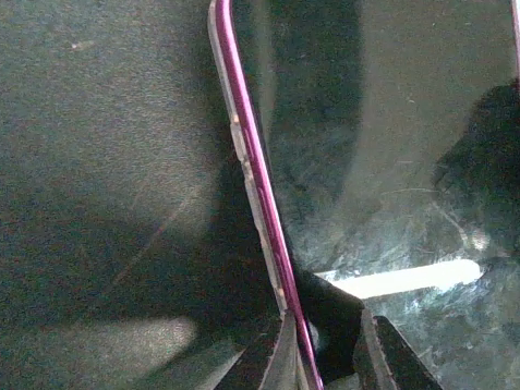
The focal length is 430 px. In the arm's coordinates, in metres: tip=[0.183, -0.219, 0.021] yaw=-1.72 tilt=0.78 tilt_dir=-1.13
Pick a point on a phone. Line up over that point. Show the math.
Phone: pixel (375, 51)
Going straight down, the gripper lands at: (327, 338)
Gap right in the picture ≈ 0.008 m
Gap up in the picture ≈ 0.064 m
Picture right, in the arm's axes = (cos(yaw), sin(yaw)) = (cos(-1.72), sin(-1.72)) = (-0.149, -0.989)
Picture up, in the arm's axes = (-sin(yaw), cos(yaw)) = (0.989, -0.149)
Move = gap right × picture right + gap up × picture up = 0.008 × (-0.149, -0.989) + 0.064 × (0.989, -0.149) = (0.062, -0.017) m
New position = tip + move = (0.183, -0.219) + (0.062, -0.017) = (0.245, -0.236) m
Length of the move = √(0.062² + (-0.017)²) = 0.064 m
Already lined up (within 0.02 m)? 0.064 ≥ 0.02, so no
